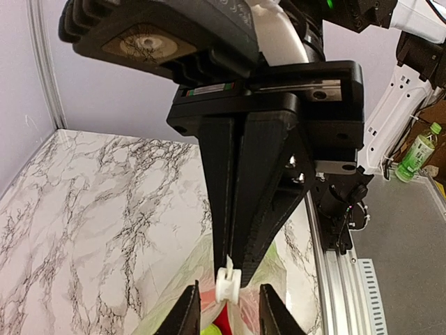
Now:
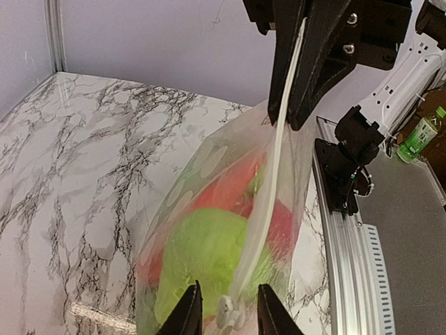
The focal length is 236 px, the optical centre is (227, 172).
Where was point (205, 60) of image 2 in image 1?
hidden
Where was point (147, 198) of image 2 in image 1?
[151, 259]
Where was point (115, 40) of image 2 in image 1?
[108, 97]
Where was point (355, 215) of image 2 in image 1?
[350, 251]
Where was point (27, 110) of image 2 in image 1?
[34, 173]
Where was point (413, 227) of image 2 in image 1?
[412, 252]
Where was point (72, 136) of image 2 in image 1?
[78, 200]
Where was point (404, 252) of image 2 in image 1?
[402, 280]
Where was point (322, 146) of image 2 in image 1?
[316, 183]
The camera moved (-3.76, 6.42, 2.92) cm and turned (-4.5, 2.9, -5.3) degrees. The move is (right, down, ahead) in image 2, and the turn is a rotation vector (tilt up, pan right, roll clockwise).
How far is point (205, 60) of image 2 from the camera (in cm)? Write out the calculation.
In image 1: hidden, so can't triangulate
Depth ~ 52.8 cm
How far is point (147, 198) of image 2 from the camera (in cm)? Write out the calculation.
In image 1: (151, 259)
Lens distortion: too large to triangulate
Depth ~ 33.6 cm
